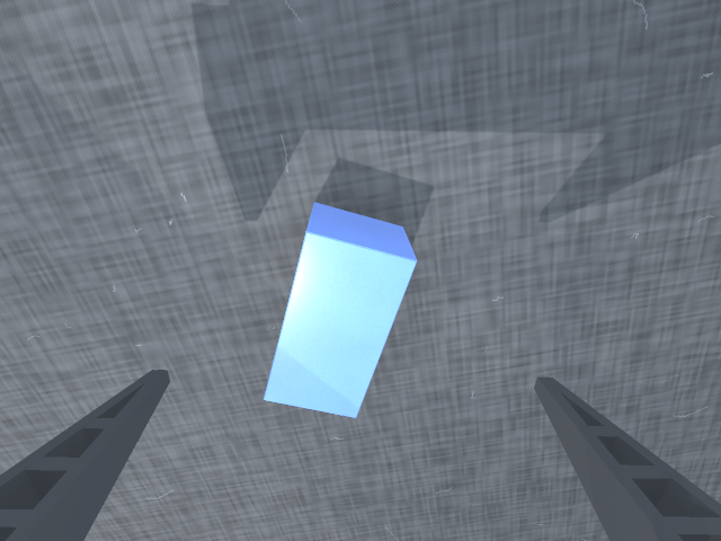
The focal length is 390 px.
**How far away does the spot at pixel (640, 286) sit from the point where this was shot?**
About 16.9 cm.

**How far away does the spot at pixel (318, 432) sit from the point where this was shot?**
About 19.9 cm.

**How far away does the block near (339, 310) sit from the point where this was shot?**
About 12.9 cm.

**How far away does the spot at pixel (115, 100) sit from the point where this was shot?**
About 13.1 cm.

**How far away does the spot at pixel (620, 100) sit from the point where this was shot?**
About 13.7 cm.

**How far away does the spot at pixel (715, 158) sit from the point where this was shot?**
About 14.6 cm.

